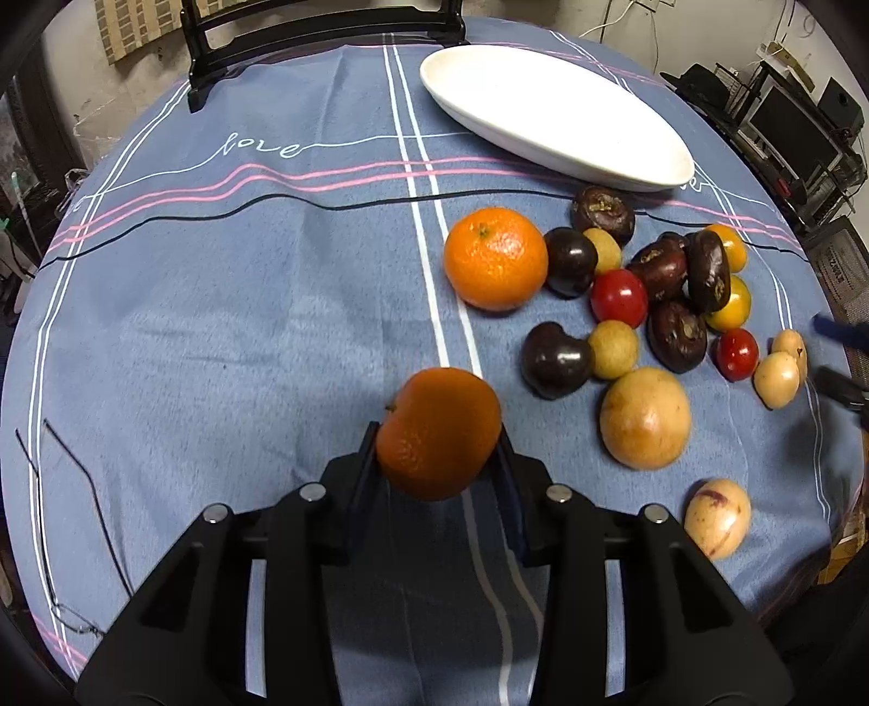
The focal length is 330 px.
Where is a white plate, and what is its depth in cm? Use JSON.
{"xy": [544, 108], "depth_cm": 24.3}
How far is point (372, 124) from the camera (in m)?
0.21
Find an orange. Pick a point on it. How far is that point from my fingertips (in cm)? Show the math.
Where the fingertips would meet: at (433, 432), depth ~ 13.1 cm
Orange: at (439, 432), depth ~ 9.2 cm
Forward = object depth - fingertip depth = 9.2 - 13.1 = -3.9 cm
Right of the fingertips ~ 0.2 cm
Down from the fingertips ~ -1.0 cm
Distance = sqrt(forward**2 + right**2 + down**2) = sqrt((-3.9)**2 + 0.2**2 + (-1.0)**2) = 4.0 cm
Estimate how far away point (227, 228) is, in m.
0.16
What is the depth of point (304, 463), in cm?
11.9
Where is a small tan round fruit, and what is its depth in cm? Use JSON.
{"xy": [647, 410], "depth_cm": 10.9}
